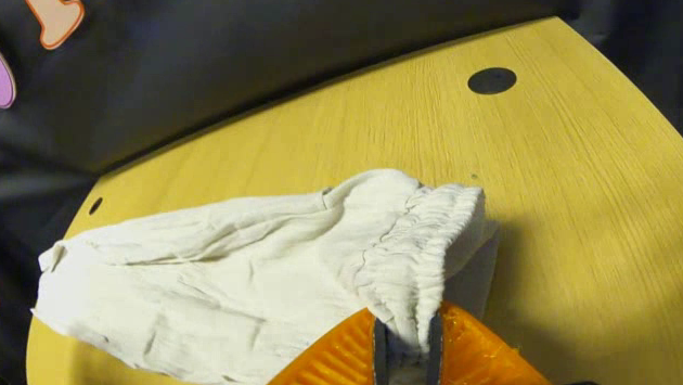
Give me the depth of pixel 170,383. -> About 253 mm
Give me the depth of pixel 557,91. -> About 295 mm
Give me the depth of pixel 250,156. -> About 470 mm
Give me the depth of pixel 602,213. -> About 200 mm
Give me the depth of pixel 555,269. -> About 195 mm
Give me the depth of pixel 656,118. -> About 212 mm
